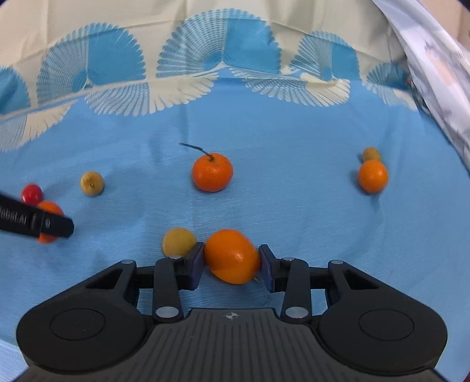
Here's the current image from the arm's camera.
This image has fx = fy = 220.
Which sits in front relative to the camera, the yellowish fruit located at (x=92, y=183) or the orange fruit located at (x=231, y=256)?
the orange fruit
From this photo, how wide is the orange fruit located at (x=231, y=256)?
0.035 m
